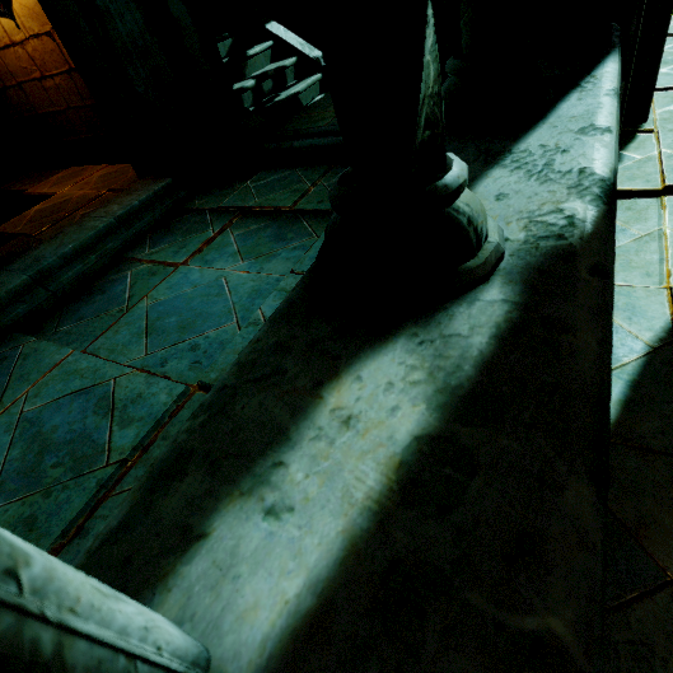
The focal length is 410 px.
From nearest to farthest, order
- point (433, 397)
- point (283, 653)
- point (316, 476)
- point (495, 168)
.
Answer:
point (283, 653)
point (316, 476)
point (433, 397)
point (495, 168)

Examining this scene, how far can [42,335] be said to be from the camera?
2.78 metres

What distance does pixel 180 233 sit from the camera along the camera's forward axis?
3.40 m

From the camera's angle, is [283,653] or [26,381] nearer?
[283,653]

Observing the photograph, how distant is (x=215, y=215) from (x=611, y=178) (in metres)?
3.10

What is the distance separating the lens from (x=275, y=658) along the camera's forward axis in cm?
49

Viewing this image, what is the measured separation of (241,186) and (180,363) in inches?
91.4

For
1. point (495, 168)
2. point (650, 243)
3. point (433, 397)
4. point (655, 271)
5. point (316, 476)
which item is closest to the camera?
point (316, 476)

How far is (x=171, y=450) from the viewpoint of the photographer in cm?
74

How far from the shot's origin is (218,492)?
65cm

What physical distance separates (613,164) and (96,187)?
209 inches

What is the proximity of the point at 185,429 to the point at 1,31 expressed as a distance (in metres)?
6.44

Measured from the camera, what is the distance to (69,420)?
2.00 meters

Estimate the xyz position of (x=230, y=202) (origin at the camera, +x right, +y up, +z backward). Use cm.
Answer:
(-94, 119, -354)

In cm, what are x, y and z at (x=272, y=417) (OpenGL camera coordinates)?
(-11, -14, -73)

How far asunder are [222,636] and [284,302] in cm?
65

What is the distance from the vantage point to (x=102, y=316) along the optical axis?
2.77m

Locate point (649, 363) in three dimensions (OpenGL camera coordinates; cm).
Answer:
(111, -9, -147)

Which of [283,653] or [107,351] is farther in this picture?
[107,351]

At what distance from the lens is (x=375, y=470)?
24.3 inches

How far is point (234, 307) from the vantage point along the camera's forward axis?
242cm

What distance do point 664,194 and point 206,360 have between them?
2613mm
